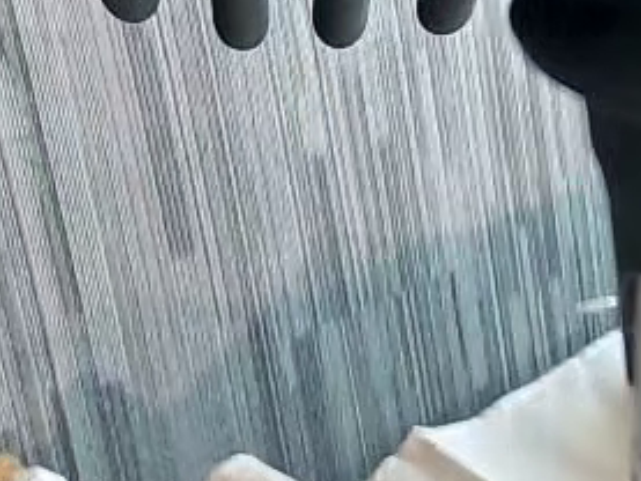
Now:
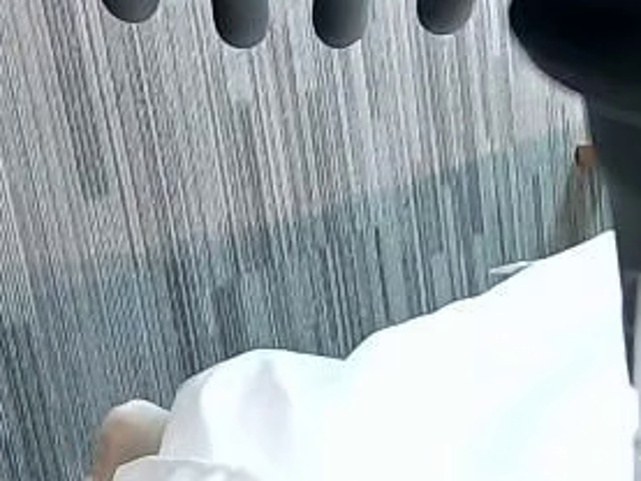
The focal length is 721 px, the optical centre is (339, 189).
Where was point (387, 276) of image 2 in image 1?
[463, 321]
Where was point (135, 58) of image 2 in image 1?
[216, 120]
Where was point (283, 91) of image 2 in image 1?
[357, 141]
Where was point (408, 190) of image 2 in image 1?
[482, 233]
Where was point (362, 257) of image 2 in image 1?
[437, 303]
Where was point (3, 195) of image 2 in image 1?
[99, 257]
